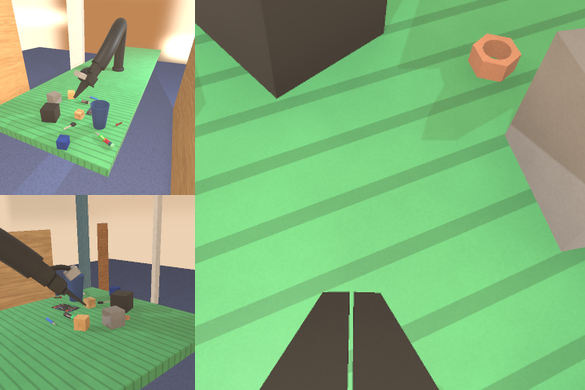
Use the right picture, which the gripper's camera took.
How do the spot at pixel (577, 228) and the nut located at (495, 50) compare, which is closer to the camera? the spot at pixel (577, 228)
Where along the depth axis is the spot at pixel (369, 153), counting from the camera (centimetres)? 15.6 cm
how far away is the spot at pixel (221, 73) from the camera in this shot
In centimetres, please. 16.8 cm
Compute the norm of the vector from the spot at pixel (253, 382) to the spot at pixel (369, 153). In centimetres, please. 7.9 cm
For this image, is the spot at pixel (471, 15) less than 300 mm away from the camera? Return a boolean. true
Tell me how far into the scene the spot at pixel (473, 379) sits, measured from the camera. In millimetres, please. 122 mm
